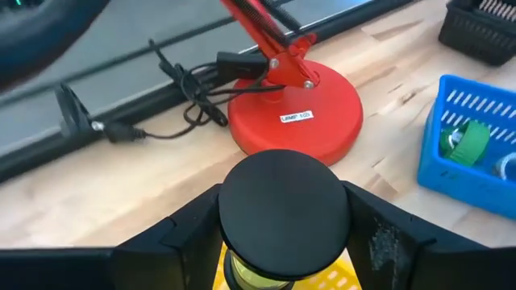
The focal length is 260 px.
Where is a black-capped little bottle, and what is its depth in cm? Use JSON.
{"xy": [284, 211], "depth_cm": 8.8}
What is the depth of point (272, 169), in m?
0.099
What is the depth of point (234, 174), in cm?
9.7
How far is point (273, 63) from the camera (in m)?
0.237
